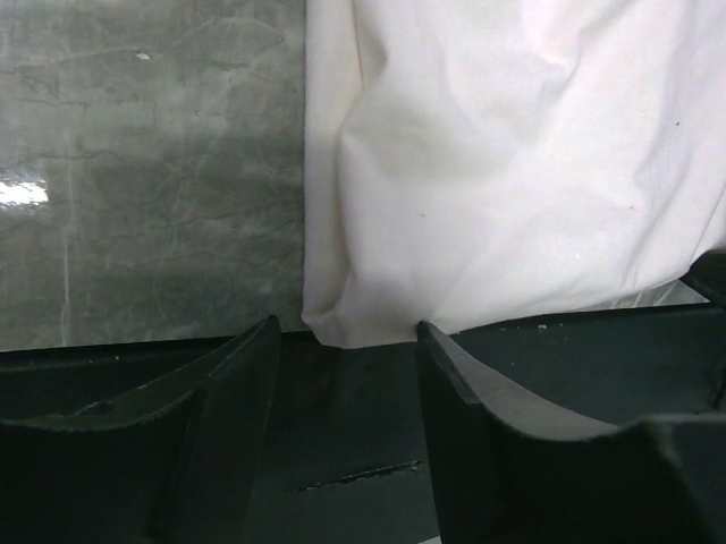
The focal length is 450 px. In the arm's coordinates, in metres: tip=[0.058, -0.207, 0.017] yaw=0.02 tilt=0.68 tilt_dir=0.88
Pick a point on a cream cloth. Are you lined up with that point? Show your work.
Cream cloth: pixel (515, 159)
Going straight down, the gripper lands at: (343, 327)
Gap right in the picture ≈ 0.061 m
Gap up in the picture ≈ 0.054 m
Picture right, in the arm's axes = (cos(yaw), sin(yaw)) = (cos(0.02), sin(0.02)) = (1.000, 0.020)
Picture up, in the arm's axes = (-sin(yaw), cos(yaw)) = (-0.020, 1.000)
Move = gap right × picture right + gap up × picture up = 0.061 × (1.000, 0.020) + 0.054 × (-0.020, 1.000) = (0.060, 0.055) m
Target = tip + move = (0.058, -0.207) + (0.060, 0.055) = (0.118, -0.152) m
Distance to move = √(0.060² + 0.055²) = 0.081 m
Lined up (within 0.02 m)? 0.081 ≥ 0.02, so no
